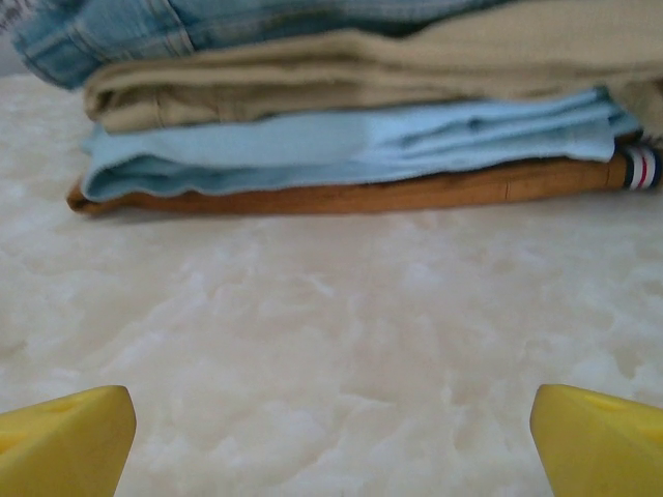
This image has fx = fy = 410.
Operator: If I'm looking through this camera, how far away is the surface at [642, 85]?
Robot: Around 174 millimetres.
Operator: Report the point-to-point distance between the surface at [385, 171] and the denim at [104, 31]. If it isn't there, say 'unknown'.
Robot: Around 160 millimetres.
